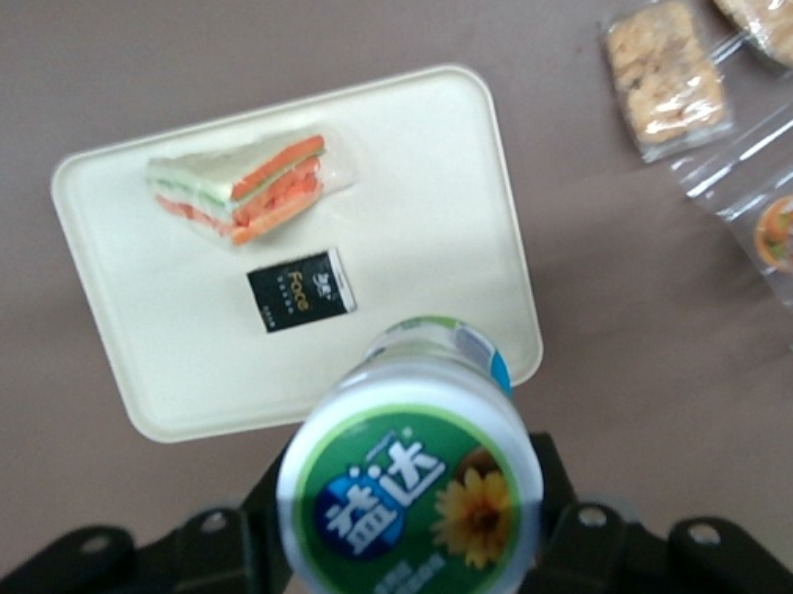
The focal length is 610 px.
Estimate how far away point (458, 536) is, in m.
0.121
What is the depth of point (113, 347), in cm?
54.3
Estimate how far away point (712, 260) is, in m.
0.482
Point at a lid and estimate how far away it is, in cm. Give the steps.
Position in the image: (409, 491)
Endpoints: (278, 489), (541, 489)
Span in the image = 541 − 278 = 263 px
Actual span ≈ 5.2 cm
Distance = focal length × actual span ÷ span in the image = 610 × 5.2 ÷ 263 = 12.1 cm
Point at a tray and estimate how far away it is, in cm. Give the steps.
Position in the image: (422, 232)
Endpoints: (92, 306), (515, 217)
Span in the image = √((515 − 92)² + (306 − 217)²) = 432 px
Actual span ≈ 38.5 cm
Distance = focal length × actual span ÷ span in the image = 610 × 38.5 ÷ 432 = 54.4 cm
